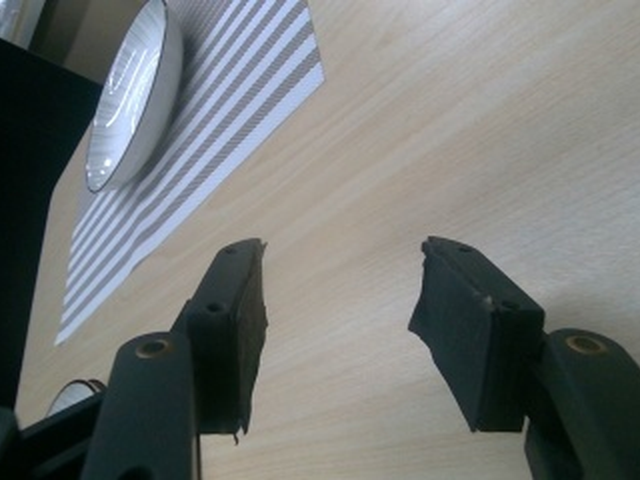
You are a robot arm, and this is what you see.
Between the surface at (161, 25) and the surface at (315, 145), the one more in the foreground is the surface at (315, 145).
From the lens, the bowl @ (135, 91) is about 42.6 centimetres away.
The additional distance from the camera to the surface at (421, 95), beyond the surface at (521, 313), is 9.9 centimetres.
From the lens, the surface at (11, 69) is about 127.5 centimetres away.
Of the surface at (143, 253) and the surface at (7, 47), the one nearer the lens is the surface at (143, 253).
